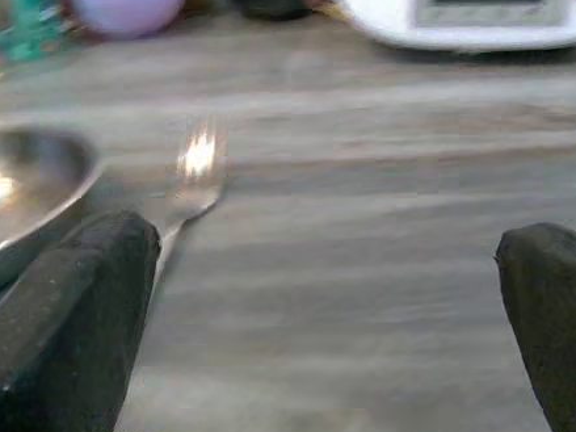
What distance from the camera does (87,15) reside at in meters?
0.604

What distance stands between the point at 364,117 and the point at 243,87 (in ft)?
0.409

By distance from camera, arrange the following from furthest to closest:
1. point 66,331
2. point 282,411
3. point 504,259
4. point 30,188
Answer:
point 30,188, point 282,411, point 504,259, point 66,331

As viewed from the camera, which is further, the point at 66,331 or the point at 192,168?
the point at 192,168

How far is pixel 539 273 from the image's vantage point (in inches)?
3.34

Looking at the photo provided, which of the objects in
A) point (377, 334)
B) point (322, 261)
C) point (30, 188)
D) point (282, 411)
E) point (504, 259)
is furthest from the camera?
point (30, 188)

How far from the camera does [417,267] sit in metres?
0.209

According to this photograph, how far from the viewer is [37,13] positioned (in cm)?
56.1

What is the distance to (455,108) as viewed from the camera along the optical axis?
1.142 ft

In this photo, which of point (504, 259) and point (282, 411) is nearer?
point (504, 259)

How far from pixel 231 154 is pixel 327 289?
0.139 m

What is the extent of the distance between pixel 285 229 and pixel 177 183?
0.078 meters

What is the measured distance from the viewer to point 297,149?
12.43 inches

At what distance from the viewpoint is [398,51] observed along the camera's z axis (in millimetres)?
476

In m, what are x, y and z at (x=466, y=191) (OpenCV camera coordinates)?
(0.086, -0.012, 0.256)

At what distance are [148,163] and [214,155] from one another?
0.038 meters

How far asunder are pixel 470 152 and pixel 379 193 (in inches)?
2.61

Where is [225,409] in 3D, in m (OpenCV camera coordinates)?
(-0.019, 0.058, 0.159)

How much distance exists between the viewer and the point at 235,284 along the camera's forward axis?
211 mm

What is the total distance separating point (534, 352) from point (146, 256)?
0.224 feet

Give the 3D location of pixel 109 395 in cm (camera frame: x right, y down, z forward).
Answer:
(-2.6, 2.6, 7.7)

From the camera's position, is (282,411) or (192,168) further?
(192,168)

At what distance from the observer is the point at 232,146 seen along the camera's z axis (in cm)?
32.8
